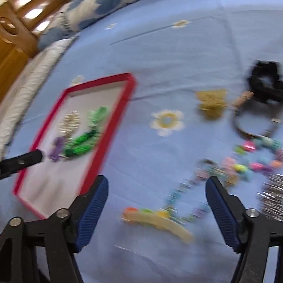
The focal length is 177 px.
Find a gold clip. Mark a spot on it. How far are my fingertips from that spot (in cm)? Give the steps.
Where the fingertips would meet: at (157, 180), depth ≈ 12.9 cm
Gold clip: at (210, 105), depth ≈ 20.7 cm
Forward = object depth - fingertip depth = 20.7 - 12.9 = 7.8 cm
Right of the fingertips ≈ 6.6 cm
Down from the fingertips ≈ -7.0 cm
Distance = √(forward² + right² + down²) = √(7.8² + 6.6² + (-7.0)²) = 12.4 cm
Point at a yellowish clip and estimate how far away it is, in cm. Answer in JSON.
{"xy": [160, 220], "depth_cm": 16.3}
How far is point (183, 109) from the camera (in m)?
0.24
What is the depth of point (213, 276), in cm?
11.6
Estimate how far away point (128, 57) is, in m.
0.40
